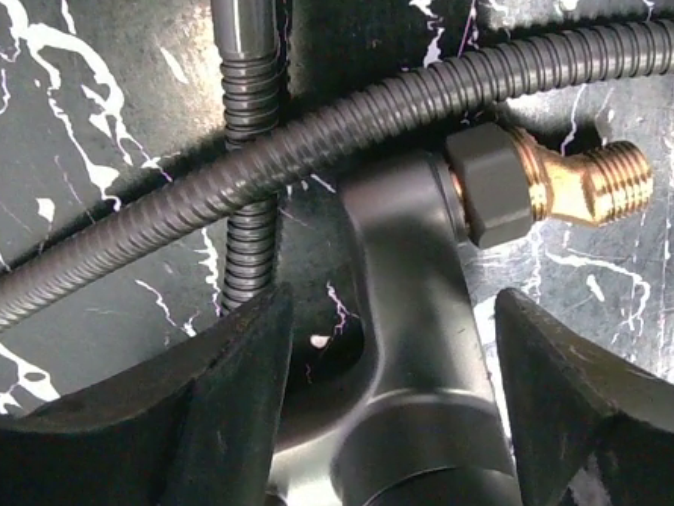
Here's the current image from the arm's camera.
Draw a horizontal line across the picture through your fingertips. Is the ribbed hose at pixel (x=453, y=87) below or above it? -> The ribbed hose at pixel (x=453, y=87) appears above the fingertips in the picture.
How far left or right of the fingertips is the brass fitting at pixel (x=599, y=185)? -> 5.2 cm to the right to line up with the brass fitting at pixel (x=599, y=185).
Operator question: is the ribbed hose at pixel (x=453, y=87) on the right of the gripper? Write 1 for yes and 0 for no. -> 1
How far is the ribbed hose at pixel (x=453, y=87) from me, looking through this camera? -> About 14.1 cm.
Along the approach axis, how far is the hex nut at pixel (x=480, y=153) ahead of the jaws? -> Roughly 2.1 cm ahead of the tips.
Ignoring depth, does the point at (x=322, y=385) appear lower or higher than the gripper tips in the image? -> In the image, the point at (x=322, y=385) appears lower than the gripper tips.
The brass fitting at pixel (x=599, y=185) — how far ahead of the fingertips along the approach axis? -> Still 2.2 cm.
